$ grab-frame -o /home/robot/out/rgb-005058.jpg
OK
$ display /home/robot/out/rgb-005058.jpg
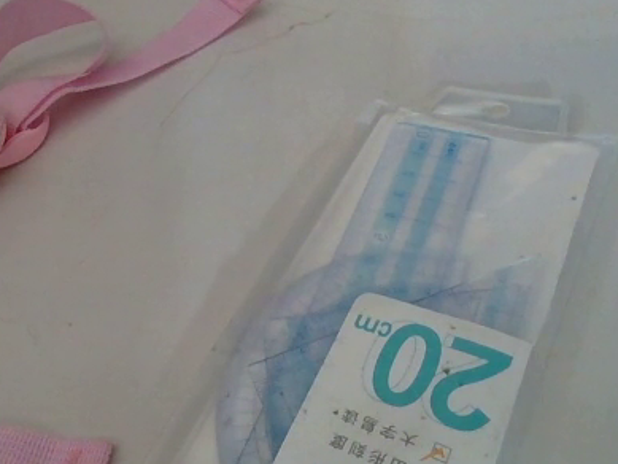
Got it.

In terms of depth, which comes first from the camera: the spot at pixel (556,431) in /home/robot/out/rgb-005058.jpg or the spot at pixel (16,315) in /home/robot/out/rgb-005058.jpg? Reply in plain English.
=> The spot at pixel (556,431) in /home/robot/out/rgb-005058.jpg is closer to the camera.
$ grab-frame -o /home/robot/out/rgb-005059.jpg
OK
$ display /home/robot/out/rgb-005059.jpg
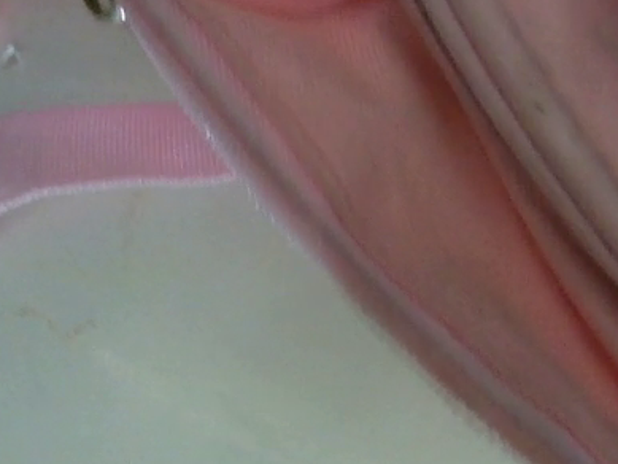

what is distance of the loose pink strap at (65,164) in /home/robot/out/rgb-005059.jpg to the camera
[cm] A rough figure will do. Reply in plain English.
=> The camera is 15 centimetres from the loose pink strap at (65,164) in /home/robot/out/rgb-005059.jpg.
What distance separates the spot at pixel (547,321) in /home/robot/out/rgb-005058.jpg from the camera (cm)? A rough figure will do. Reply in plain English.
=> It's roughly 18 centimetres from the lens.
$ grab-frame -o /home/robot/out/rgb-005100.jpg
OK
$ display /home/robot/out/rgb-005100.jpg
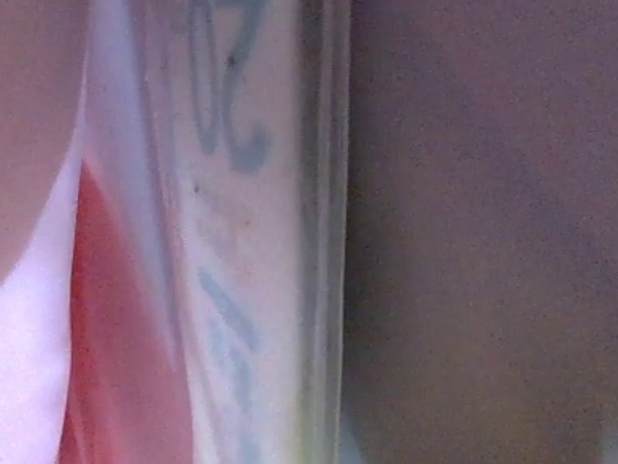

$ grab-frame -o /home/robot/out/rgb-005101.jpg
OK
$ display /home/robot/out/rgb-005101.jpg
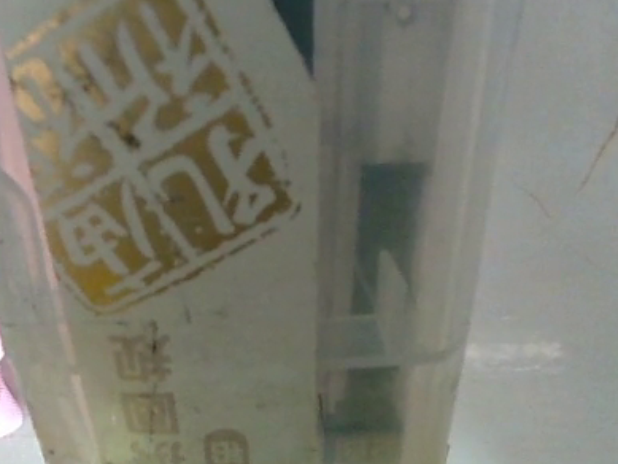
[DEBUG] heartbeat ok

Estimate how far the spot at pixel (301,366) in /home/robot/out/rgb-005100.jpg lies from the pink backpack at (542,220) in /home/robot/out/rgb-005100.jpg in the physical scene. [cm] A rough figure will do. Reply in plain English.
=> Looks like 4 centimetres.
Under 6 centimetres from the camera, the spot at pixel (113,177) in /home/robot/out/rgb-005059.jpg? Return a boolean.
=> False
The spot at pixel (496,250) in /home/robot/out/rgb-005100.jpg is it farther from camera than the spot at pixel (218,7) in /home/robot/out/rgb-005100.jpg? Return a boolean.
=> False
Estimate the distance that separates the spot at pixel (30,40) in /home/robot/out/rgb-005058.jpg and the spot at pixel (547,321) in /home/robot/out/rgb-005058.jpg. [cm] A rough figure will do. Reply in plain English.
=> Roughly 29 centimetres in a straight line.
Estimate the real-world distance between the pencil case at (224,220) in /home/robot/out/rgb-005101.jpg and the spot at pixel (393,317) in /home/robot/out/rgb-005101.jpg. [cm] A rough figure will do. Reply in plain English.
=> Looks like 2 centimetres.
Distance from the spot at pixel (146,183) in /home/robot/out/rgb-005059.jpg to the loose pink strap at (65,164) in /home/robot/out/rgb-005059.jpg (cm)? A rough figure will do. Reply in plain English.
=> roughly 2 centimetres
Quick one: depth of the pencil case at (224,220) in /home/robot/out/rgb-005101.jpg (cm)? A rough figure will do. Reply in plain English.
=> Close to 6 centimetres.
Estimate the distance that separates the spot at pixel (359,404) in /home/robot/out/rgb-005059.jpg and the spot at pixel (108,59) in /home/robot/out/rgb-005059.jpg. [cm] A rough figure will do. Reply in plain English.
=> About 11 centimetres apart.
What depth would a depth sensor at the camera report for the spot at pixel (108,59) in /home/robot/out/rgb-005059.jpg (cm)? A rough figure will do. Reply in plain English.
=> 16 centimetres.
